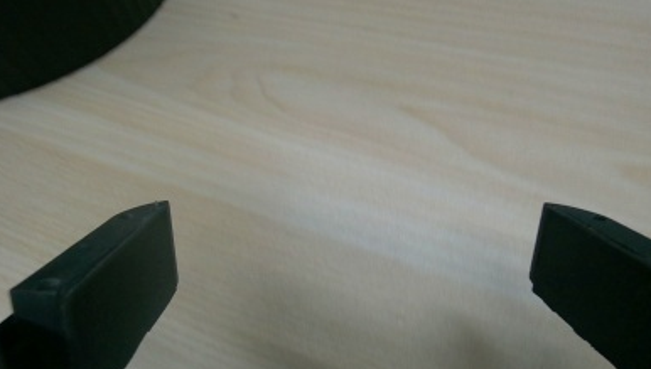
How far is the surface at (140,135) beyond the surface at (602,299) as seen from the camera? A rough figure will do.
roughly 88 mm
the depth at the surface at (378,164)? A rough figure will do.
roughly 146 mm
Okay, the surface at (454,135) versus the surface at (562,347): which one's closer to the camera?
the surface at (562,347)
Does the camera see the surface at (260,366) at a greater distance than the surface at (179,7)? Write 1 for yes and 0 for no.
0
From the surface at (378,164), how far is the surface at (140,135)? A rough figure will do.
roughly 104 mm
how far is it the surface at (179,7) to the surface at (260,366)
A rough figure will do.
roughly 201 mm
